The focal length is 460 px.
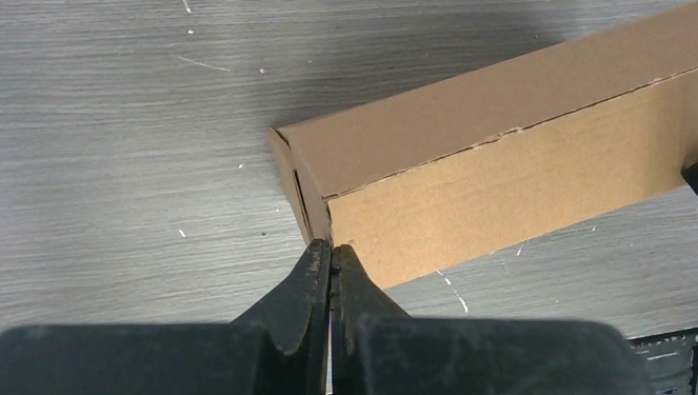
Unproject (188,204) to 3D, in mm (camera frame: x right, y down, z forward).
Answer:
(-123, 6, 347)

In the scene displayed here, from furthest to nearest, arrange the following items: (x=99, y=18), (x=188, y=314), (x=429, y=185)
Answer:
1. (x=188, y=314)
2. (x=99, y=18)
3. (x=429, y=185)

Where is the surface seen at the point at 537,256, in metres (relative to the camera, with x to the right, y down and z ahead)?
(0.176, 0.055, 0.429)

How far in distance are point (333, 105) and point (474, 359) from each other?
331 mm

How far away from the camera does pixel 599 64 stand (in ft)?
0.687

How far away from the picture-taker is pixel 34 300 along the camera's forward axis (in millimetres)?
338

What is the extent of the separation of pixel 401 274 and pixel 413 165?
46 millimetres

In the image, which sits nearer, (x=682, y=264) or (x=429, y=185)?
(x=429, y=185)

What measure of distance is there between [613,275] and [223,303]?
0.374 metres

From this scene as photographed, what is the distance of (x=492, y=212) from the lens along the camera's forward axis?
0.640ft

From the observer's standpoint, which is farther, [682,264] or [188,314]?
[682,264]

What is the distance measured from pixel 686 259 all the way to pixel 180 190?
49.6cm

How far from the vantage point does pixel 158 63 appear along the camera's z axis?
31.7 cm

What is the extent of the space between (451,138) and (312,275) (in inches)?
4.06

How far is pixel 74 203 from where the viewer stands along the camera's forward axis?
0.328 meters

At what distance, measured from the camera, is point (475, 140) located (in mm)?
184

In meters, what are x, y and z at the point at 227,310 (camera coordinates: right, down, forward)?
(-0.101, 0.093, 0.375)

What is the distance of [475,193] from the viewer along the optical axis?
19.0 centimetres

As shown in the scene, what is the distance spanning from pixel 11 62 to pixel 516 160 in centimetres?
32.5

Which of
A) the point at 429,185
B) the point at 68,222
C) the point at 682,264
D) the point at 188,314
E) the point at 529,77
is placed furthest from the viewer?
the point at 682,264

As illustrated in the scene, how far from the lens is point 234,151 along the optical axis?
13.55 inches

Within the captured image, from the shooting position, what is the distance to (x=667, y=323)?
48.7 cm

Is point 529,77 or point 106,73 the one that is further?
point 106,73
